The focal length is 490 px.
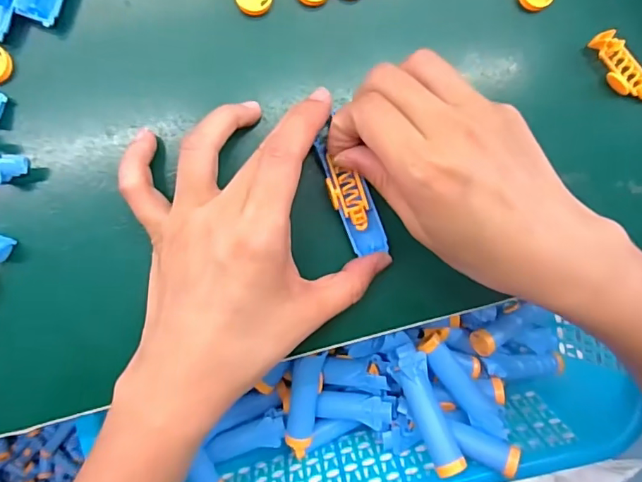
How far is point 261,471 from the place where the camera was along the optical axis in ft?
1.20

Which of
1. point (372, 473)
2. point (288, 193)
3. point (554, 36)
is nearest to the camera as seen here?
point (288, 193)

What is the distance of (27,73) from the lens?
24.6cm

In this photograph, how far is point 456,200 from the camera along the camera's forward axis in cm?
19.0

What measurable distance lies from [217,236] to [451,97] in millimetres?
115

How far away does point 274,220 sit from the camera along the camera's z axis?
8.13 inches

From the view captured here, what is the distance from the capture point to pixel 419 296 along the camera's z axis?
0.873 ft

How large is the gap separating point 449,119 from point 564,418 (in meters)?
0.27

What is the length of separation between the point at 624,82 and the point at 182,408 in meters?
0.29

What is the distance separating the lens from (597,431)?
13.26 inches

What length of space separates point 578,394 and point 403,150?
0.28m

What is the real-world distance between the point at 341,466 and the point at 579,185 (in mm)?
242

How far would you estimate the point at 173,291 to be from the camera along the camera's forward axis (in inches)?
8.62

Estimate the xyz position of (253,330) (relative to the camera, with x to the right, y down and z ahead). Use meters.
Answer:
(-0.028, 0.038, 0.211)

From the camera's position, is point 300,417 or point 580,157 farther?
point 300,417

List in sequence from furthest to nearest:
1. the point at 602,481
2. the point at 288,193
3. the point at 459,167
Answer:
the point at 602,481 → the point at 288,193 → the point at 459,167

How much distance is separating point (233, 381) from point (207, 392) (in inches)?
0.46

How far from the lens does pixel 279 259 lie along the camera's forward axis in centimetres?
21.3

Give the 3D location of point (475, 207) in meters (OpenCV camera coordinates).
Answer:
(0.061, -0.014, 0.191)

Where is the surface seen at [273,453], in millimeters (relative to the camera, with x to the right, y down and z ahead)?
(-35, 160, 380)

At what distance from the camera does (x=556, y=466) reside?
1.053 feet

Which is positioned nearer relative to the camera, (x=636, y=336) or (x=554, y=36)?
(x=636, y=336)

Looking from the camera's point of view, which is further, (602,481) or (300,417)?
(602,481)
